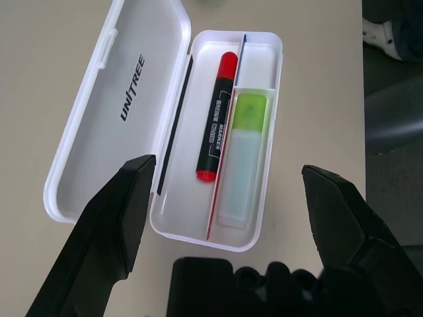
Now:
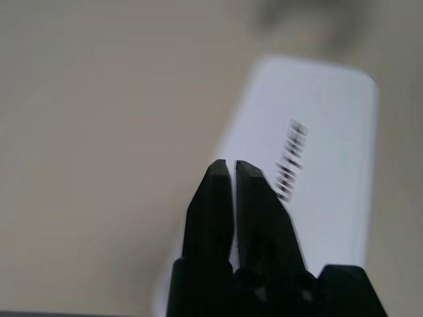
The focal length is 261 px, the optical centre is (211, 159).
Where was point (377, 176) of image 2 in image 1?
[286, 111]
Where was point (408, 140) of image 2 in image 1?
[306, 77]
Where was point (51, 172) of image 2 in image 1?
[47, 166]
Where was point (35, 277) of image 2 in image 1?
[66, 238]
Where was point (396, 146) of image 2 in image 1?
[298, 84]
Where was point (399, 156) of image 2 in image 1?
[300, 91]
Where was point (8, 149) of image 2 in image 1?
[4, 156]
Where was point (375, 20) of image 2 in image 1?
out of view
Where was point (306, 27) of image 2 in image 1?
out of view
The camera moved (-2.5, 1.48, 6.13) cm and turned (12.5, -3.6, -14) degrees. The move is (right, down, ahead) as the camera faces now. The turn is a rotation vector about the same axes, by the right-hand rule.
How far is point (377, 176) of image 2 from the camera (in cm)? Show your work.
In image 1: (286, 111)
Lens distortion: small
With the camera's turn undone = (286, 111) rotated by (-12.5, 3.6, 14) degrees = (306, 189)
Disparity in x = 306 - 377 = -71 px
Pixels from centre = 306 - 211 = 95 px
Depth = (focal length × move right - pixels from centre × move ahead) / disparity = (261 × (-2.5) - 95 × 6.13) / (-71) = (-652.5 - 582.35) / (-71) = -1234.85 / (-71) = 17.4 cm
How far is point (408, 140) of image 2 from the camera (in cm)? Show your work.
In image 1: (306, 77)
Lens distortion: small
With the camera's turn undone = (306, 77) rotated by (-12.5, 3.6, 14) degrees = (332, 161)
Disparity in x = 332 - 408 = -76 px
Pixels from centre = 332 - 211 = 121 px
Depth = (focal length × move right - pixels from centre × move ahead) / disparity = (261 × (-2.5) - 121 × 6.13) / (-76) = (-652.5 - 741.73) / (-76) = -1394.23 / (-76) = 18.3 cm
